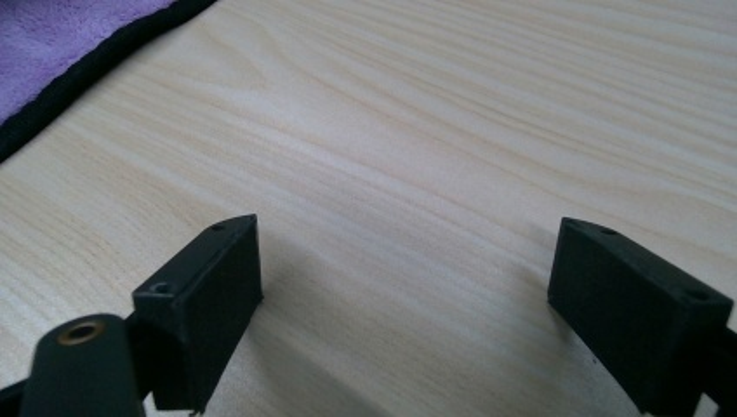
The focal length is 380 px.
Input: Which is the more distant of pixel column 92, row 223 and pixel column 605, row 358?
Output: pixel column 92, row 223
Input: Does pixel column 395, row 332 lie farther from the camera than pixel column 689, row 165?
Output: no
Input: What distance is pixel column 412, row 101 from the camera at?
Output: 137 mm
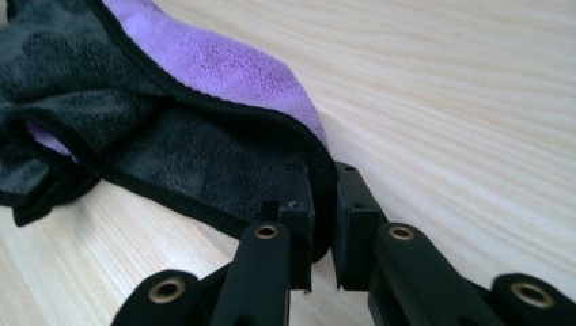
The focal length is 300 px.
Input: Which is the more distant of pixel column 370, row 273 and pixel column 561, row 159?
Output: pixel column 561, row 159
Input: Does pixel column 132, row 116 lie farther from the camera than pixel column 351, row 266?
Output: yes
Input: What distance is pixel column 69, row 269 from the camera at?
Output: 153 mm
